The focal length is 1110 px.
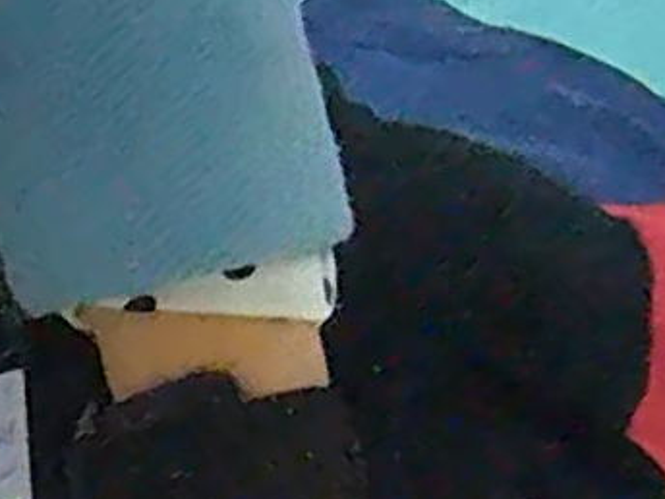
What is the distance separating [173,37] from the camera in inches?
8.56

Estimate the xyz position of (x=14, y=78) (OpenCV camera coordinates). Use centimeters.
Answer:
(-6.6, -3.6, 22.6)

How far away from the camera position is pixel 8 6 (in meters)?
0.220

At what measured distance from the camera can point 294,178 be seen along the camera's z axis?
8.66 inches

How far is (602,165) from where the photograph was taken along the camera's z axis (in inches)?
16.46

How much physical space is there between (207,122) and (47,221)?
4.2cm

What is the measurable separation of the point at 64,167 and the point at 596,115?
25.8 cm

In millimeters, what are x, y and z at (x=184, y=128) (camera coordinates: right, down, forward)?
(-30, -24, 222)

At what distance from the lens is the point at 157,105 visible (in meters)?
0.222

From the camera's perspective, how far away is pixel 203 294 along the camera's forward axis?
0.199 m

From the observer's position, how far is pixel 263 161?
220 millimetres

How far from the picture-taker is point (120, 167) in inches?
8.94

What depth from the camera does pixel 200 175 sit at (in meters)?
0.224

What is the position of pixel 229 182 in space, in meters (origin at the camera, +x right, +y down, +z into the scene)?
(-0.021, -0.014, 0.222)
